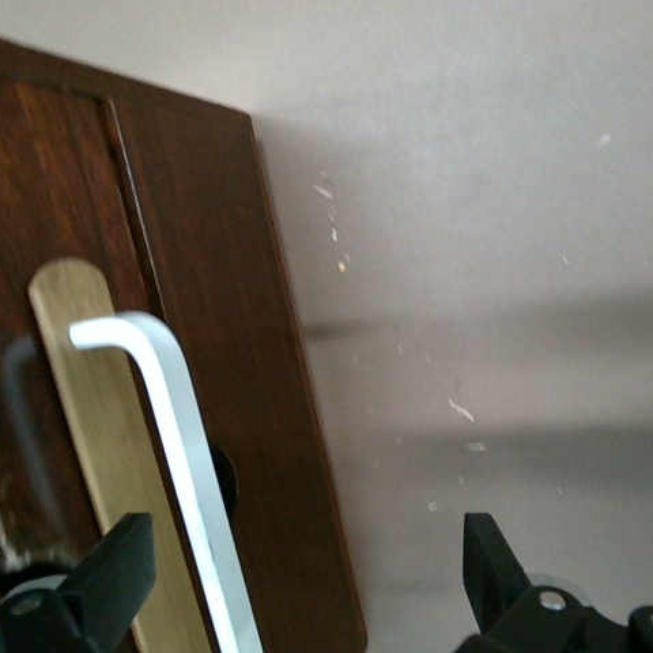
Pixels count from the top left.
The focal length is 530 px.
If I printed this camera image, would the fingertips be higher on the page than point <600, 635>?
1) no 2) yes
2
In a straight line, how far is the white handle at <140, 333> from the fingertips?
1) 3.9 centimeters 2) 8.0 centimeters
2
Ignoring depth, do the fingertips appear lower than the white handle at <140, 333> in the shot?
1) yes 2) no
1
